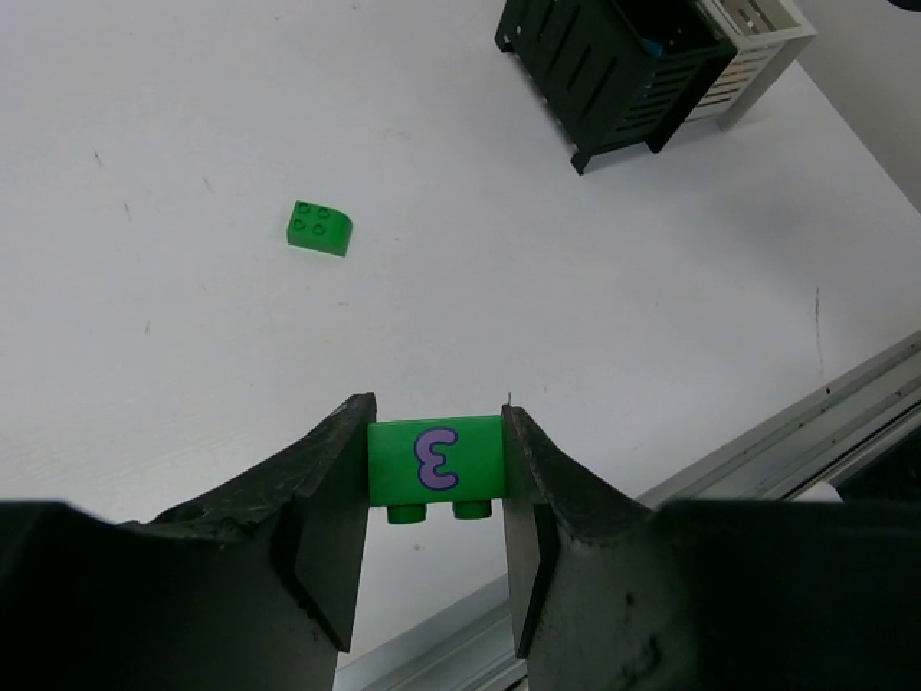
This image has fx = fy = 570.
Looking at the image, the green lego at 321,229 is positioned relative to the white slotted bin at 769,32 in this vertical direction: down.
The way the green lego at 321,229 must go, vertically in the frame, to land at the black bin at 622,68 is up.
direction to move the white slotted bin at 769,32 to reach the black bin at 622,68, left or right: left
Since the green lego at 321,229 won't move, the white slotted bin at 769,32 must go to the left in the image to meet it.
